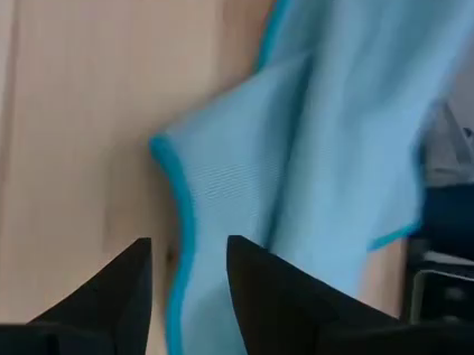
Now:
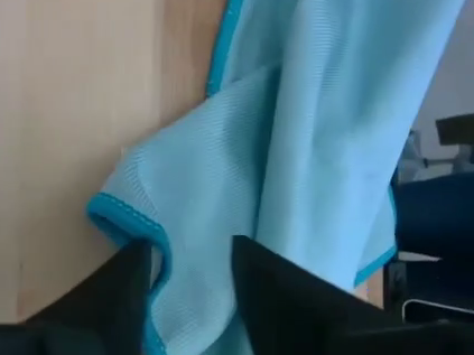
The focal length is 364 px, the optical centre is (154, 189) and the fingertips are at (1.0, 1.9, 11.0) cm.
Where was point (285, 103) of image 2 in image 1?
[315, 84]
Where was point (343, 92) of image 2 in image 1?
[367, 75]
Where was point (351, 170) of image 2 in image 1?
[370, 140]
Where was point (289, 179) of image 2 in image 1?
[313, 147]
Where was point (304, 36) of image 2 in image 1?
[337, 29]
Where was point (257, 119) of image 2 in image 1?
[292, 96]
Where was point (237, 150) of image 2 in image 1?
[271, 119]
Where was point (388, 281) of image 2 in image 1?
[408, 254]
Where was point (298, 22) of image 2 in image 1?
[332, 19]
